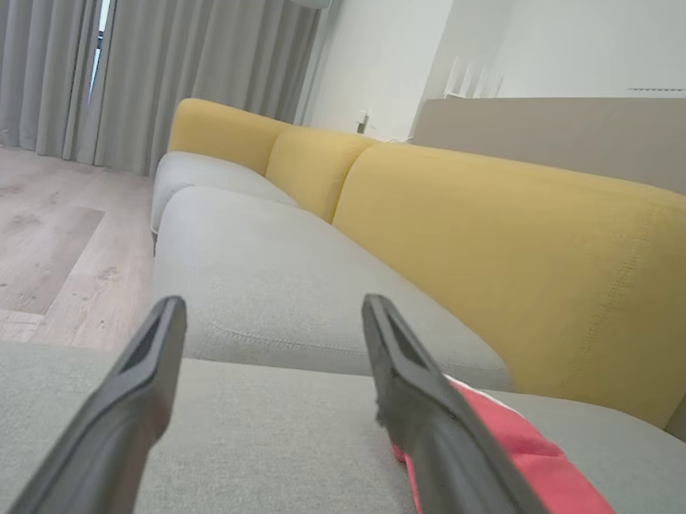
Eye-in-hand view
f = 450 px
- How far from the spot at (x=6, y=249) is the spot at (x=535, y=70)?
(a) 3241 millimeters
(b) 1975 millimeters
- b
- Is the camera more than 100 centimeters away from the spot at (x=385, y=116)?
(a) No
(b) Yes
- b
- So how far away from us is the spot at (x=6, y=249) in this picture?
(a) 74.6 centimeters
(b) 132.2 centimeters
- b
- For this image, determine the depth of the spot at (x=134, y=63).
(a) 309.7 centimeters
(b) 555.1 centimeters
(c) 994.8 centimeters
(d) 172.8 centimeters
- a
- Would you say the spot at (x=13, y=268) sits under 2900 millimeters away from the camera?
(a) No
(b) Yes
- b
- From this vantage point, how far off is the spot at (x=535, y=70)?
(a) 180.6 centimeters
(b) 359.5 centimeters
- a
